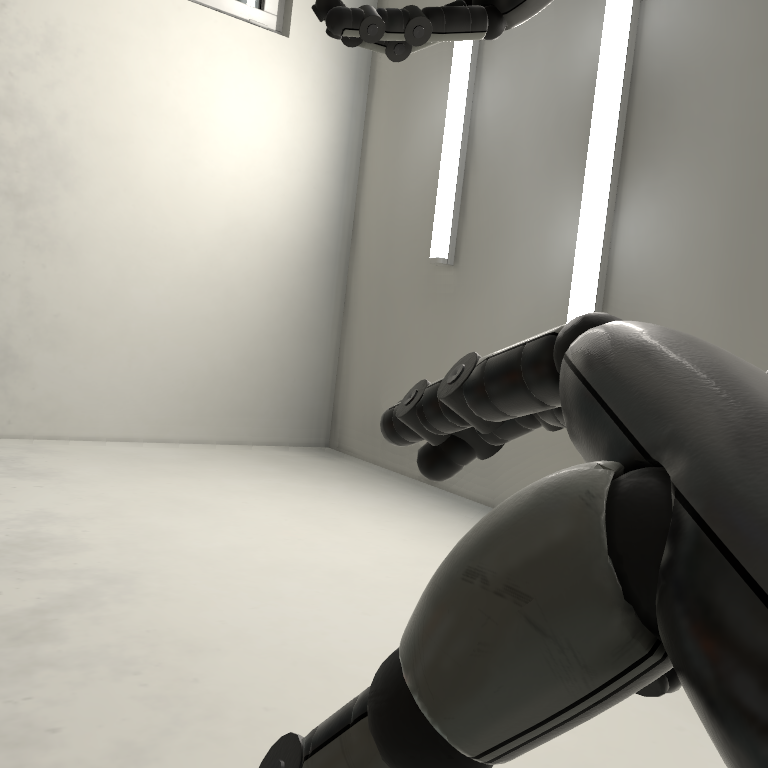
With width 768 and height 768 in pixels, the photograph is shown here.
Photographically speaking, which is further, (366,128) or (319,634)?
(366,128)

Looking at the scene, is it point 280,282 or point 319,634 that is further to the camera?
point 280,282

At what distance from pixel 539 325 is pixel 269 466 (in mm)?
1097

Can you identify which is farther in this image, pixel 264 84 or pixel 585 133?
pixel 264 84

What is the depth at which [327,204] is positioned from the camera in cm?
308.9

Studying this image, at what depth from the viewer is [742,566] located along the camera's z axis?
6.0cm

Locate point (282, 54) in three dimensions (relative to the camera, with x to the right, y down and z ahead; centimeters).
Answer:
(-42.5, -138.0, 291.4)

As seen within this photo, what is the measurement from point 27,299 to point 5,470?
76.9 centimetres

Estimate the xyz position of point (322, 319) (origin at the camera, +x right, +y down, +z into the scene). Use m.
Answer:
(-0.277, -0.290, 3.129)

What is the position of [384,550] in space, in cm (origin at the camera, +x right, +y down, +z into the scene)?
(0.1, 38.7, 161.5)

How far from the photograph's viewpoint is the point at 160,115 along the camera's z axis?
2.679m

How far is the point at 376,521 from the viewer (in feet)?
6.194

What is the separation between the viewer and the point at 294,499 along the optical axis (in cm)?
204.4

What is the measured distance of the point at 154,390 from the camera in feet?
9.070

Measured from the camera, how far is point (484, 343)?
7.667 feet

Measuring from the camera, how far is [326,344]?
3152 millimetres

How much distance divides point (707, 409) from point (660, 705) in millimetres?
1078

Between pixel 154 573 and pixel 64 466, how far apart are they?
3.355 ft

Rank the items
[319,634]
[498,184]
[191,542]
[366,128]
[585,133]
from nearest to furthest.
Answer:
[319,634] → [191,542] → [585,133] → [498,184] → [366,128]

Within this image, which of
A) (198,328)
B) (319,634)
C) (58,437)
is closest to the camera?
(319,634)

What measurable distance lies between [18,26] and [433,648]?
2932 mm

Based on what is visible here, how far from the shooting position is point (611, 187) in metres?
1.902

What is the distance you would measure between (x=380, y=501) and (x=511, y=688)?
210.1 centimetres
